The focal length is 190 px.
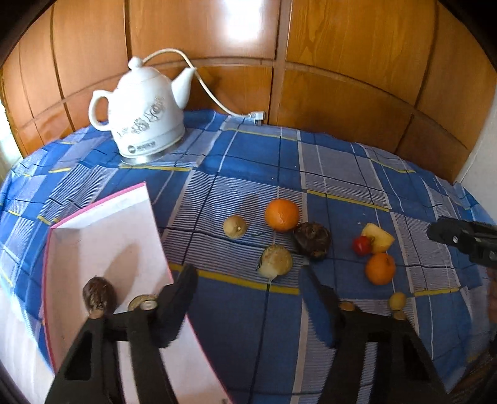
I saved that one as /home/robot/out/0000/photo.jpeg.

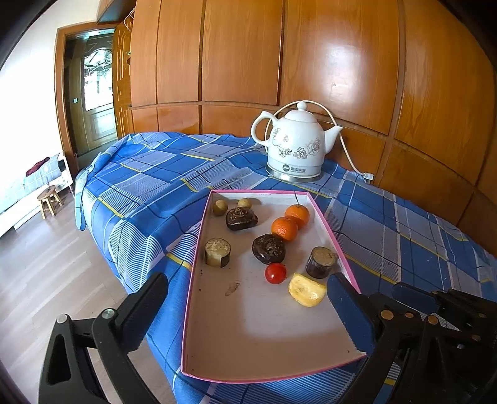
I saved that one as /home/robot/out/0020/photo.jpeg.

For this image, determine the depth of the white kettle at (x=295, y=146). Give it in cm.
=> 40.8
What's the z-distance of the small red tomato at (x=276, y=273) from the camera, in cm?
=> 21.2
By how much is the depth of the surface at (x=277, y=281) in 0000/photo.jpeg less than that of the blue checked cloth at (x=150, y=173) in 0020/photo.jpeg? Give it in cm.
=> 28.9
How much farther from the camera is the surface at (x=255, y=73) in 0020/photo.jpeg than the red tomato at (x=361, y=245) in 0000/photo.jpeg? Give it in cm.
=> 34.0
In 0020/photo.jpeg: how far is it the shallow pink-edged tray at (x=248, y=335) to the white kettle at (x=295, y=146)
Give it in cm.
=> 38.6
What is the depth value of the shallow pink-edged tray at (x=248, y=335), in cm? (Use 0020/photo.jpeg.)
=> 17.1
